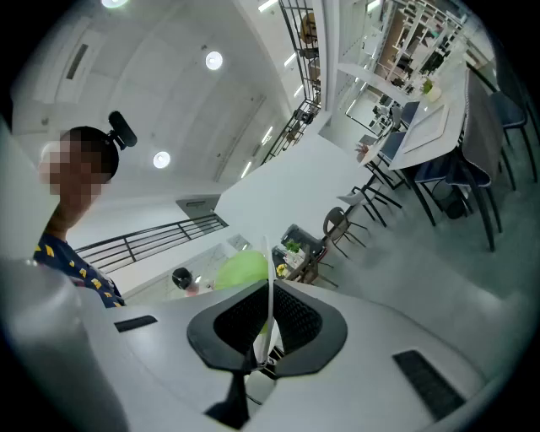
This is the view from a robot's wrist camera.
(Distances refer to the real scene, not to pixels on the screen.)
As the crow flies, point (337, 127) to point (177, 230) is 7.5 m.
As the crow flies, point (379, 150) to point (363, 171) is 1.9 m.
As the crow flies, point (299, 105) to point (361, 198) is 6.7 m.
